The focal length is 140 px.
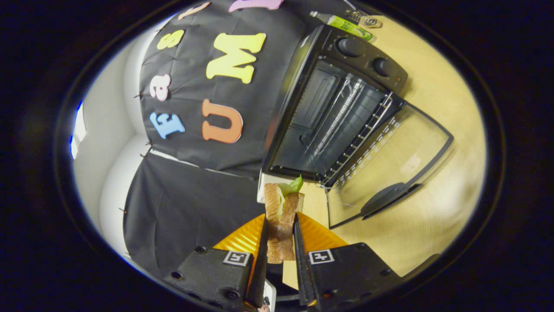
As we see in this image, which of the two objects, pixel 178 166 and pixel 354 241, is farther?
pixel 178 166

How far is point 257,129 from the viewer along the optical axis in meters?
0.774

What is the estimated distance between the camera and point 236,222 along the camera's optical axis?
836mm

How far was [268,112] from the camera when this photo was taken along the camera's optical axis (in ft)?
2.273

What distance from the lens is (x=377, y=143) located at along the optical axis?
9.89 inches

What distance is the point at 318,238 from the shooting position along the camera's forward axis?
0.295 ft

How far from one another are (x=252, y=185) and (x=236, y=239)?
95.5cm

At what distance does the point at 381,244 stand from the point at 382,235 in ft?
0.071

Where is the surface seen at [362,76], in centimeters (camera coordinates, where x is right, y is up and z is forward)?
(13.0, 15.5, 15.4)

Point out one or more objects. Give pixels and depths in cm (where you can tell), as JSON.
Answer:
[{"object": "sandwich", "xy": [281, 216], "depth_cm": 12.8}, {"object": "pale wooden table", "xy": [437, 225]}, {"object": "wire rack", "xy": [361, 138]}, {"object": "black toaster oven", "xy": [333, 104]}]

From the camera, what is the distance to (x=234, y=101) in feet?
2.173

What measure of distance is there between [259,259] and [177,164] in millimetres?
1250

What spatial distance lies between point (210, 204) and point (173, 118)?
0.762 metres

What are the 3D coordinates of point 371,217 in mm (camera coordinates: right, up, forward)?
(183, -128, 221)

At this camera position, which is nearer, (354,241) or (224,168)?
(354,241)

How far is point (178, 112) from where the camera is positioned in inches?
28.39

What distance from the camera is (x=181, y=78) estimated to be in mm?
543
